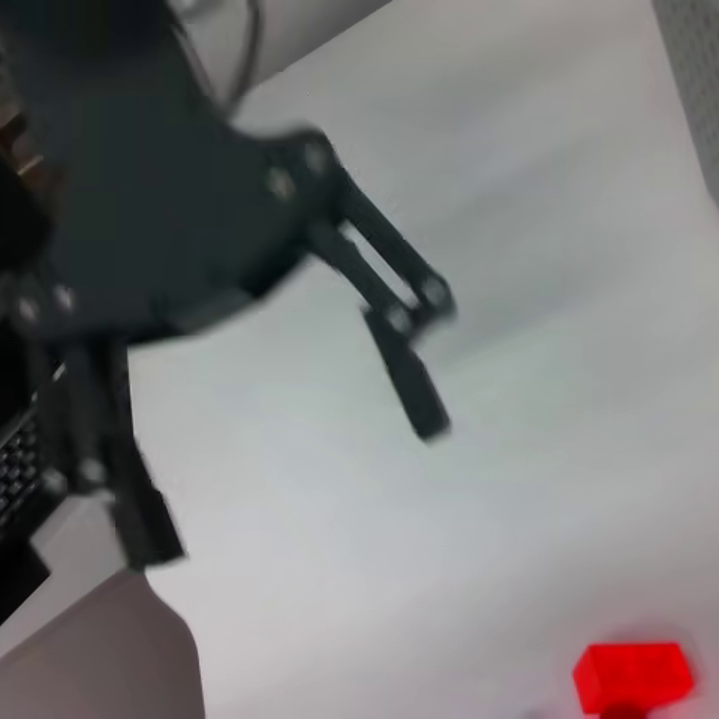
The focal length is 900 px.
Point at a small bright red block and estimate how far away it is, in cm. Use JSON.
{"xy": [646, 677], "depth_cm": 29.8}
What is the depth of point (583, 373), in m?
0.392
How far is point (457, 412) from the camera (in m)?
0.411
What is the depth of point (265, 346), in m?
0.505
